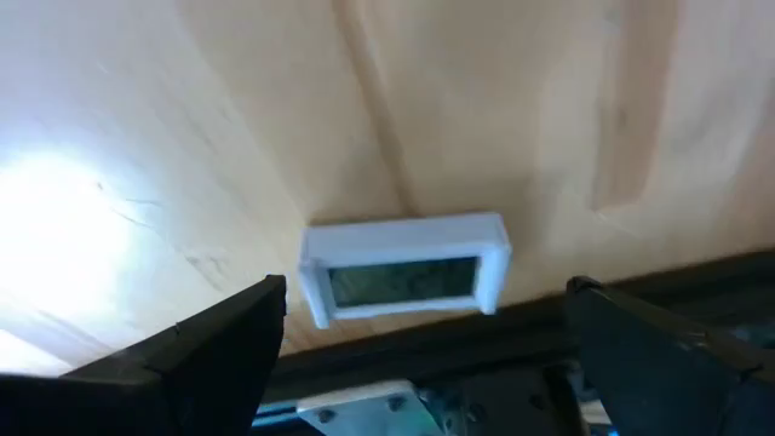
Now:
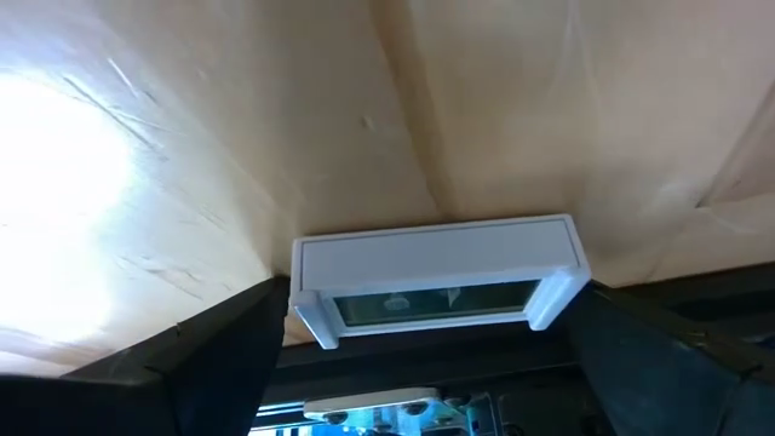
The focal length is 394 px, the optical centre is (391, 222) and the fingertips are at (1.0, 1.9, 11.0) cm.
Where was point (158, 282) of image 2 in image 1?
[191, 272]
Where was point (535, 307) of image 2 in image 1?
[480, 285]
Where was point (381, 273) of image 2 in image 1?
[363, 246]
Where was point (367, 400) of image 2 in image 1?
[352, 394]
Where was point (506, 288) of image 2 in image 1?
[459, 272]
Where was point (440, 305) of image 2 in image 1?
[409, 288]
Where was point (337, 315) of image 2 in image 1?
[330, 291]
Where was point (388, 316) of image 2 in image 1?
[370, 297]
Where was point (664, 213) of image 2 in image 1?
[571, 216]
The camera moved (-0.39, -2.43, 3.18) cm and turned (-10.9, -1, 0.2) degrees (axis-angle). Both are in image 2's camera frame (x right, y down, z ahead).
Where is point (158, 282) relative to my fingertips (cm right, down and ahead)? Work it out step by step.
In image 1: (191, 272)
Lens distortion: small
With the camera's turn undone = (191, 272) rotated by (10.9, 1, -0.2) degrees = (201, 197)
Shift in y = 197 - 282 = -85 px
Pixels from centre = 197 - 222 = -25 px
Depth = (focal length * move down - pixels from centre * move ahead) / shift = (394 * (-2.43) - (-25) * 3.18) / (-85) = (-957.42 - (-79.5)) / (-85) = -877.92 / (-85) = 10.3 cm
Right of the camera = (x - centre x) * depth / focal length = (158 - 391) * 10.3 / 394 = -6.1 cm
Down from the camera = (y - centre y) * depth / focal length = (282 - 222) * 10.3 / 394 = 1.6 cm
Offset = (right, down, depth) - fingertips = (-6.1, 1.6, 10.3) - (1.0, 1.9, 11.0) = (-7.1, -0.3, -0.7) cm
Between the fingers? no
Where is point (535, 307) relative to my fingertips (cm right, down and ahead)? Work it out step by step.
In image 1: (480, 285)
Lens distortion: small
With the camera's turn undone = (480, 285) rotated by (10.9, 1, -0.2) degrees = (486, 209)
Shift in y = 209 - 307 = -98 px
Pixels from centre = 209 - 222 = -13 px
Depth = (focal length * move down - pixels from centre * move ahead) / shift = (394 * (-2.43) - (-13) * 3.18) / (-98) = (-957.42 - (-41.34)) / (-98) = -916.08 / (-98) = 9.3 cm
Right of the camera = (x - centre x) * depth / focal length = (535 - 391) * 9.3 / 394 = 3.4 cm
Down from the camera = (y - centre y) * depth / focal length = (307 - 222) * 9.3 / 394 = 2.0 cm
Offset = (right, down, depth) - fingertips = (3.4, 2.0, 9.3) - (1.0, 1.9, 11.0) = (2.4, 0.1, -1.7) cm
Between the fingers? maybe
